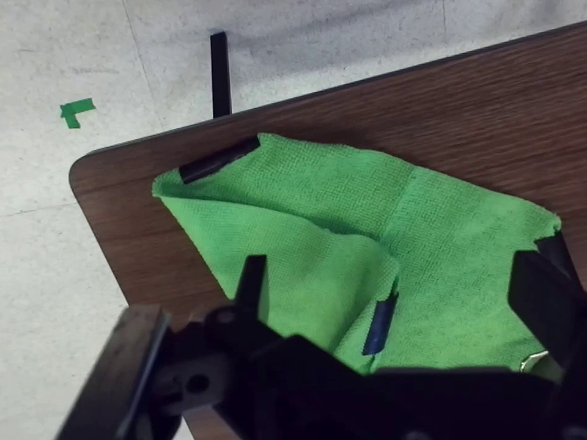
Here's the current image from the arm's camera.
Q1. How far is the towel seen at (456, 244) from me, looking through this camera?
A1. 27.0 cm

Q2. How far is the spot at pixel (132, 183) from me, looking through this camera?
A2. 28.1 cm

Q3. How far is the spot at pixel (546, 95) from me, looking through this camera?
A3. 23.9 cm

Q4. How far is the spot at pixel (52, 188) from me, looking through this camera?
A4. 105.9 cm

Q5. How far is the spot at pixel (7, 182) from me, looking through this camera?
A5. 106.3 cm

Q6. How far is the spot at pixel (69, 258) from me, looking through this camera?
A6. 113.4 cm

